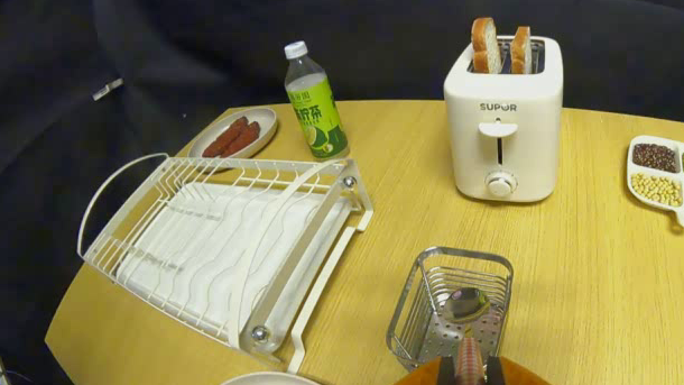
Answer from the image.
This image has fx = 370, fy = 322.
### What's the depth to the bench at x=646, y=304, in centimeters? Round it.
24 cm from the camera.

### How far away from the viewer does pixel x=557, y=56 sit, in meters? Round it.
Somewhere near 0.36 m.

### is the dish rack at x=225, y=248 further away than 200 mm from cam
Yes.

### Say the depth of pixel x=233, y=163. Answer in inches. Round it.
21 in or so.

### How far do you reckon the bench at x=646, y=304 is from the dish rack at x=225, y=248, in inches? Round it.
Straight line: 20 in.

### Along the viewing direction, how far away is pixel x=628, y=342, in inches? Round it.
Somewhere near 9 in.

